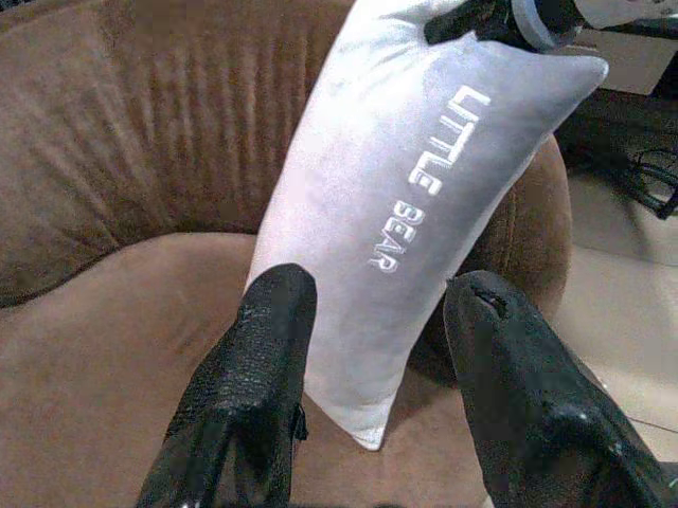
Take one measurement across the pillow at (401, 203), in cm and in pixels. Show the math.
True span ≈ 21.2 cm
Opposite edges: (294, 138), (471, 246)
Span in the image = sqrt((471 - 294)^2 + (246 - 138)^2) = 207 px
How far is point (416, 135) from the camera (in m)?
0.351
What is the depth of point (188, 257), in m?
0.693
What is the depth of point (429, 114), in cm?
34.4
